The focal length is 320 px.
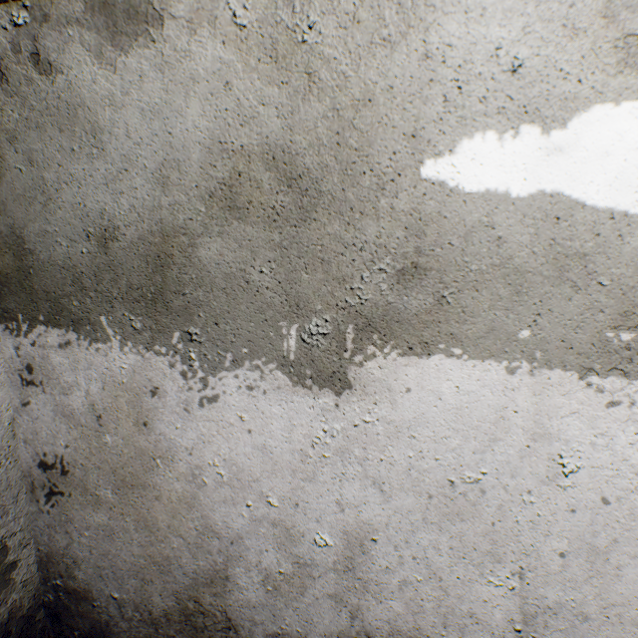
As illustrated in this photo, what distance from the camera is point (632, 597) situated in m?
0.89

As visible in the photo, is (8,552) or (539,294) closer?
(539,294)

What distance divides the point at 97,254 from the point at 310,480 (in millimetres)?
988

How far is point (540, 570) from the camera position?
3.04 ft

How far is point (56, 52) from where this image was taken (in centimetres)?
87

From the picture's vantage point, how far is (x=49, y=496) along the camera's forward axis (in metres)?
1.24

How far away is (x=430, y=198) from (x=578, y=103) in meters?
0.35

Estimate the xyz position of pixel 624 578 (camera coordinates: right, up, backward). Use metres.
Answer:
(0.85, -0.72, -0.89)

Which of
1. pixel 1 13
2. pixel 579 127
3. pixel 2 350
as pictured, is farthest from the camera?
pixel 2 350

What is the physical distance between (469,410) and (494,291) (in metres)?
0.33

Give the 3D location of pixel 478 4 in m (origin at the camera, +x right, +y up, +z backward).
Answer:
(0.34, 0.68, -0.69)

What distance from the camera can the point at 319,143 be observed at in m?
0.82

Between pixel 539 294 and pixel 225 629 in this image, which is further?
pixel 225 629

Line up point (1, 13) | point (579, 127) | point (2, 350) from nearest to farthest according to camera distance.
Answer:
point (579, 127), point (1, 13), point (2, 350)

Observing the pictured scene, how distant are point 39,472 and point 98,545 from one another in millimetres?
363

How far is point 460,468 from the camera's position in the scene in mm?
921

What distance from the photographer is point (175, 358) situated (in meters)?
1.03

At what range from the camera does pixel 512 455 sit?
2.91 ft

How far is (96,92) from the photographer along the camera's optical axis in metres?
0.89

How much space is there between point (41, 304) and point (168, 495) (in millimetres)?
795

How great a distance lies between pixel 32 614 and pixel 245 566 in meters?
0.98

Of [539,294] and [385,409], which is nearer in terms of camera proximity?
[539,294]

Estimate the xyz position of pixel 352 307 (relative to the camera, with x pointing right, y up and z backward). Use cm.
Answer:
(9, 3, -90)
